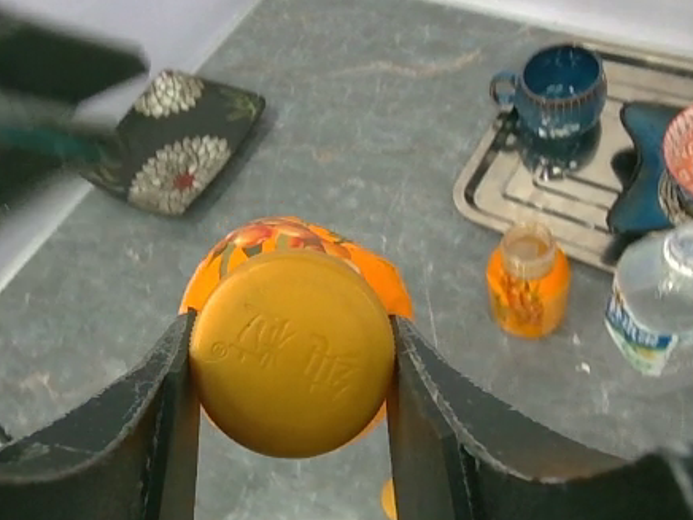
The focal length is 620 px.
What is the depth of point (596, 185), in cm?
58.9
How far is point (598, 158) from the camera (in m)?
0.60
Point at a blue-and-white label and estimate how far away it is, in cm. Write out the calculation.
Location: (647, 349)
Edges: (605, 311), (664, 360)
Size in pixels = sqrt((664 - 605)^2 + (360 - 311)^2) = 77 px
Real size: about 5.1 cm
Distance from the camera = focal length * real size / size in pixels = 620 * 5.1 / 77 = 41.1 cm
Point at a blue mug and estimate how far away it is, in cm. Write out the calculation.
Location: (558, 91)
Edges: (533, 55), (575, 134)
Size in pixels = sqrt((575 - 533)^2 + (134 - 55)^2) = 89 px
Real size: about 8.9 cm
Distance from the camera = focal length * real size / size in pixels = 620 * 8.9 / 89 = 62.0 cm
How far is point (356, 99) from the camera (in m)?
0.74
